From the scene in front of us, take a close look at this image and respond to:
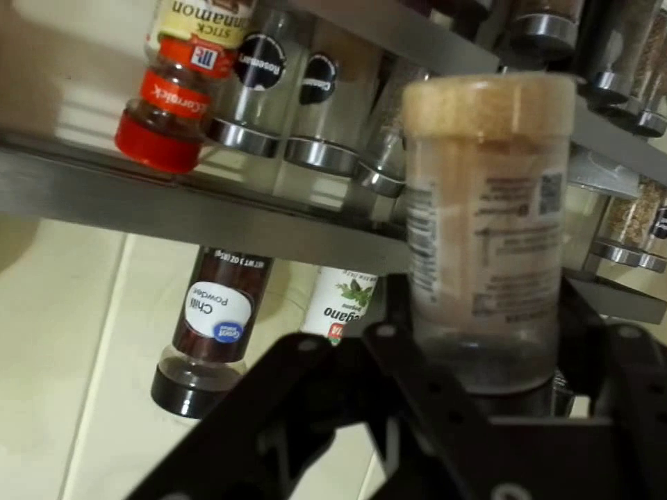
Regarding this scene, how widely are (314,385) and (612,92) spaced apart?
0.403m

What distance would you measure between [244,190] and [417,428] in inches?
11.16

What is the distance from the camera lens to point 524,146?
0.373 feet

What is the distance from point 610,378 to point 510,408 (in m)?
0.035

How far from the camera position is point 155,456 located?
0.391 meters

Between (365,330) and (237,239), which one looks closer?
(365,330)

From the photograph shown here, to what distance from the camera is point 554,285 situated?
13.0 cm

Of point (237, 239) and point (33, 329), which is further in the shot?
point (33, 329)

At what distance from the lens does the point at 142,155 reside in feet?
0.912

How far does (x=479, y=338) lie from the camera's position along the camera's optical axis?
5.04 inches

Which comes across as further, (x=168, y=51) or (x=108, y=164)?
(x=108, y=164)

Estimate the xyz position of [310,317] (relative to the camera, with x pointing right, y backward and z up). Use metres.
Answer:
(-0.016, -0.375, -0.049)

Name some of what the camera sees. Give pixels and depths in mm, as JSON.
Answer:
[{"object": "spice bottle", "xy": [488, 229], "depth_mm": 120}]

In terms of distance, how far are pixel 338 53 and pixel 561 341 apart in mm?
227

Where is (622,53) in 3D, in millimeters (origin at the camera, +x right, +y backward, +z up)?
(237, -400, 162)

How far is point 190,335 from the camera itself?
312 millimetres

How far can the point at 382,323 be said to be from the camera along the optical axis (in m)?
0.126

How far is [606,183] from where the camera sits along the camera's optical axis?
406 mm
